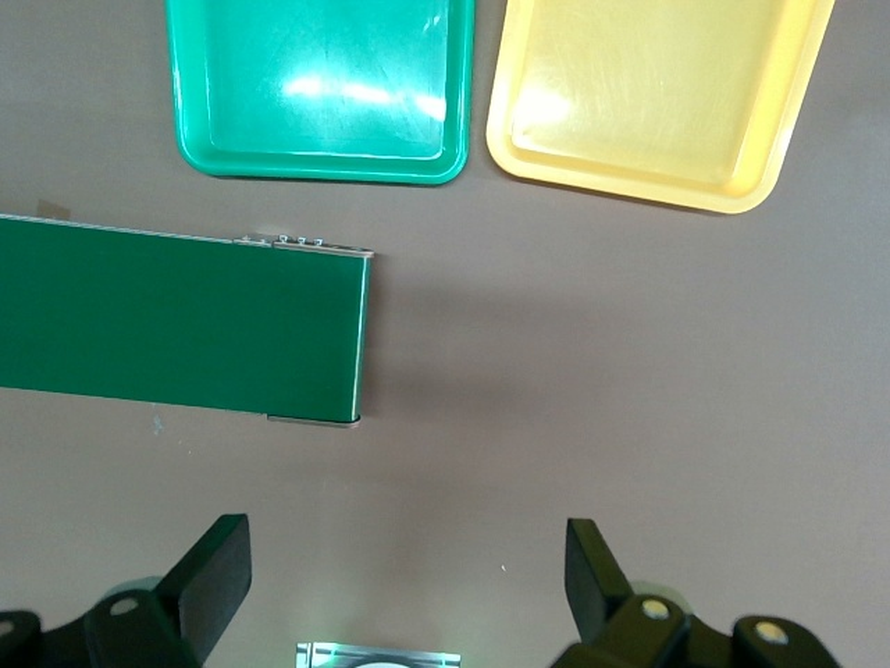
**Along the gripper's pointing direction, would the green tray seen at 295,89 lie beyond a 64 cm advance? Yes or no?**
No

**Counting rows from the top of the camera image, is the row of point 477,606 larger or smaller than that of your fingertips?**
Larger

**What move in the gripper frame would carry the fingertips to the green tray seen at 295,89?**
12.2 cm left, then 24.0 cm up, then 34.2 cm forward

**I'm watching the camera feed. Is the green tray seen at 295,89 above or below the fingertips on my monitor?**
Above

